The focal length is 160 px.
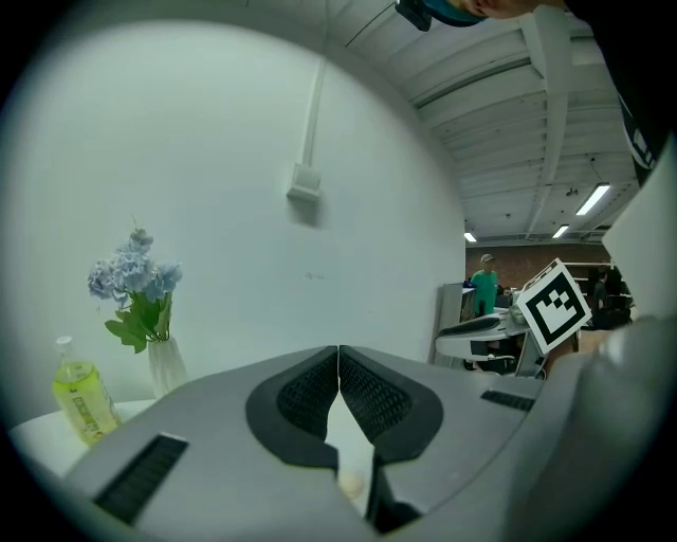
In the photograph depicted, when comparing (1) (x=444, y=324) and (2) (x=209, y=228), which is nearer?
(2) (x=209, y=228)

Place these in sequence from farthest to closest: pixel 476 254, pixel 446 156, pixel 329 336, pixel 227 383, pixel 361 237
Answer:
pixel 476 254, pixel 446 156, pixel 361 237, pixel 329 336, pixel 227 383

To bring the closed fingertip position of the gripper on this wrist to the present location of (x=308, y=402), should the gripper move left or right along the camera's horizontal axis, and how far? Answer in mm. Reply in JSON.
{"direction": "left", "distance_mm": 23}

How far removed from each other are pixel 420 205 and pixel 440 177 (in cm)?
66.2

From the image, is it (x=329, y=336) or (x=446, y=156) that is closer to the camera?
(x=329, y=336)

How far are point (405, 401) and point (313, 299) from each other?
1.440ft

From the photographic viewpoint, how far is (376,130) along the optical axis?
65.9cm

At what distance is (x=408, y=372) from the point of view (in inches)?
2.72

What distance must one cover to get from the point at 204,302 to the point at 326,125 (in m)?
0.705

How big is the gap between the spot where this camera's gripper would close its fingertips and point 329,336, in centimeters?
43.7

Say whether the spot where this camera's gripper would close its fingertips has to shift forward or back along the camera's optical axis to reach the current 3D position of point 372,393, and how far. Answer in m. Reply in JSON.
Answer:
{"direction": "back", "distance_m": 0.039}

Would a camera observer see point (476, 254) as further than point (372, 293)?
Yes

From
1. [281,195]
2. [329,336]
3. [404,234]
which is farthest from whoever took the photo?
[404,234]

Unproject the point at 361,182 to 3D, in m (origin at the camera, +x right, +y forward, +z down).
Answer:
(0.100, 0.592, -0.342)

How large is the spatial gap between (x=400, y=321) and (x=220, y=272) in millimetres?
778

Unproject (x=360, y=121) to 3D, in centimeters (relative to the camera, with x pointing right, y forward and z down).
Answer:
(11.3, 59.5, -69.5)

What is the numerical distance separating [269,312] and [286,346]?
0.115 metres

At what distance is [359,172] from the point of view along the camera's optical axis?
587 mm

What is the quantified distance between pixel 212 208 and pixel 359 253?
0.478 meters

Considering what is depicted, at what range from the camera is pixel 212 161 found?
0.985 ft

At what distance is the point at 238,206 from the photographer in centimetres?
35.2

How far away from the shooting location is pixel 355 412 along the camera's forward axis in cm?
8.1

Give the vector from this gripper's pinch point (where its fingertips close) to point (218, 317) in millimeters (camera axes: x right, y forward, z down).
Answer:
(-292, 217, 66)

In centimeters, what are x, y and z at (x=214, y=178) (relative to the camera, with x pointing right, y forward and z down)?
(-30.3, 30.9, -22.3)

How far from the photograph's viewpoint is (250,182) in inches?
14.32

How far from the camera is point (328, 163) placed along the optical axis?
1.649 feet

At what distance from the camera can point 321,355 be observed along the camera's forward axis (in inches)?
3.68
